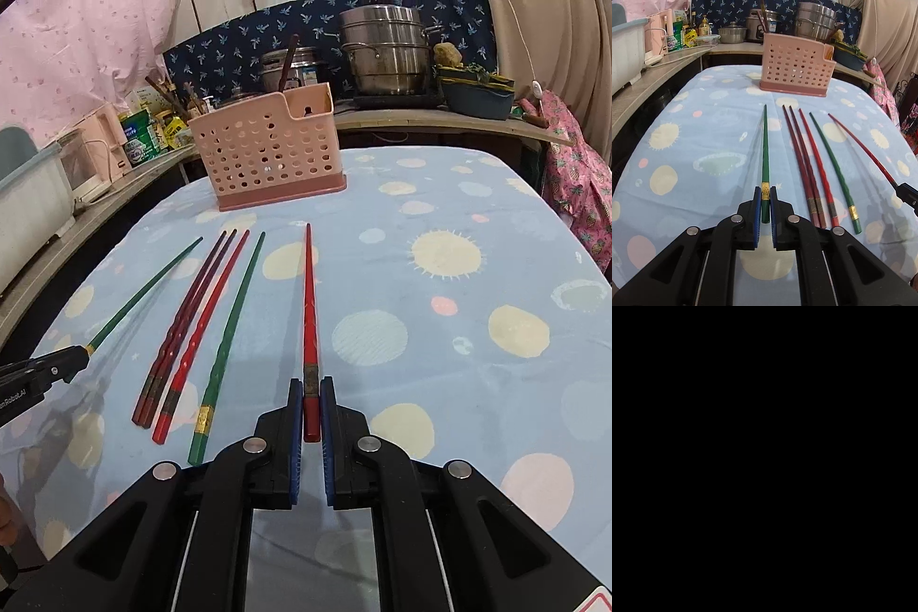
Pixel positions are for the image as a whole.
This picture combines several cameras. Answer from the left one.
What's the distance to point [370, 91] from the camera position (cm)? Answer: about 71.4 cm
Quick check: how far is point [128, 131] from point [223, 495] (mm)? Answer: about 1064 mm
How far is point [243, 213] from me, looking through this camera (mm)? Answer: about 370 mm
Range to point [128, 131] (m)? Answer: about 0.701 m
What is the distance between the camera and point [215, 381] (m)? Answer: about 0.180 m
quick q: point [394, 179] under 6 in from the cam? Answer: no
